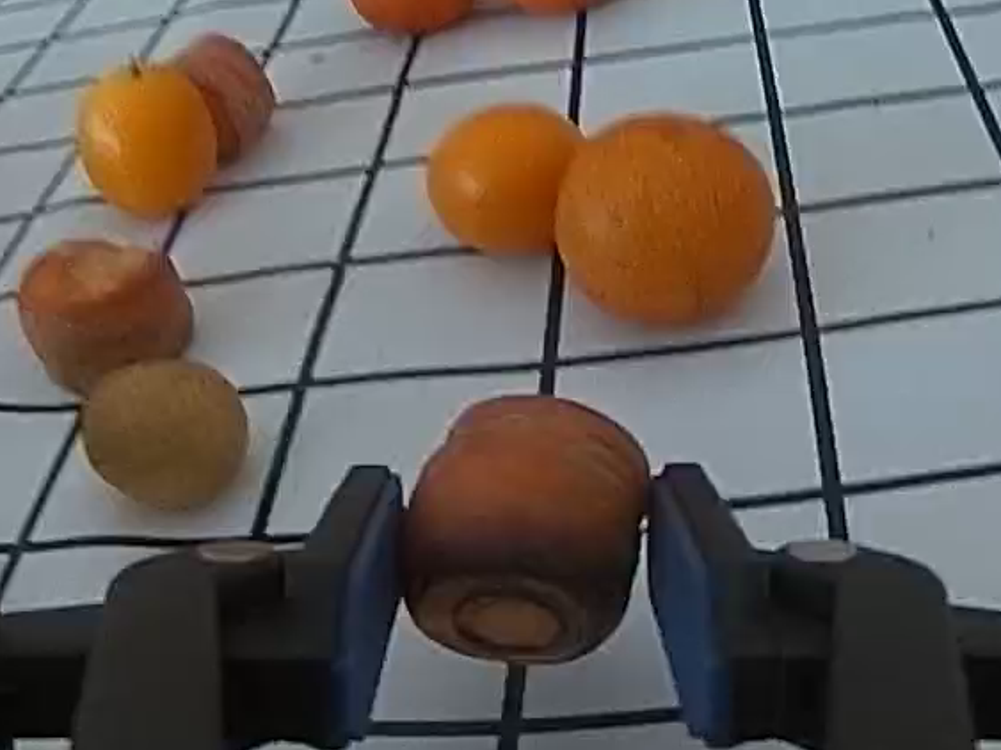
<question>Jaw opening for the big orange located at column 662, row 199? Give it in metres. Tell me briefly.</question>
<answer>That'd be about 0.039m.</answer>
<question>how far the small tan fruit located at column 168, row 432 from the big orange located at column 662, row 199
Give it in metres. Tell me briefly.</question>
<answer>~0.094m</answer>
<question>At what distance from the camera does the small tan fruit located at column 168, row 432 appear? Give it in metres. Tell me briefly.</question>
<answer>I'd estimate 0.217m.</answer>
